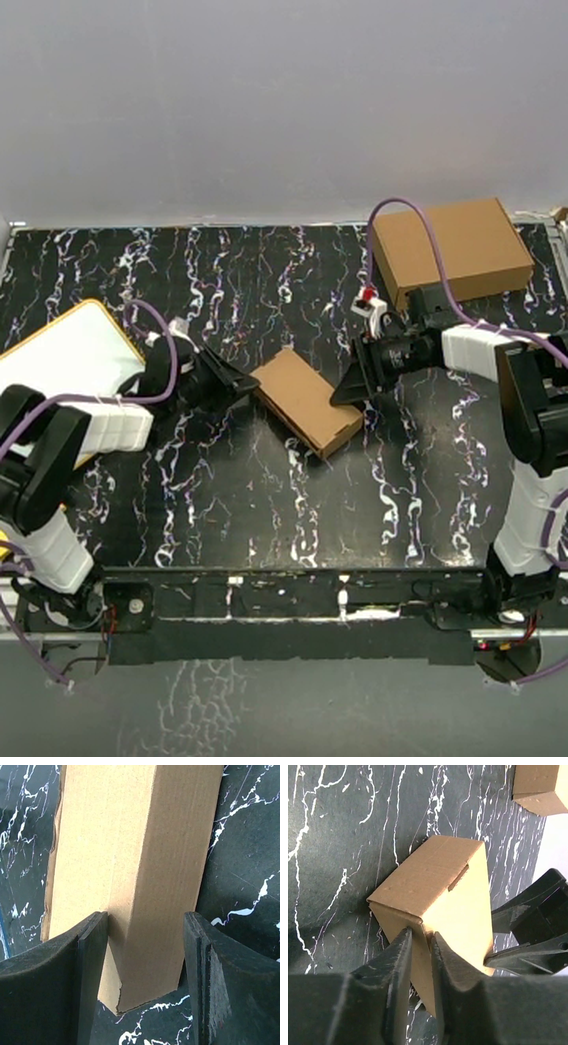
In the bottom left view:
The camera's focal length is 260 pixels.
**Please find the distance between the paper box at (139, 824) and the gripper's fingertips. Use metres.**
~0.052 m

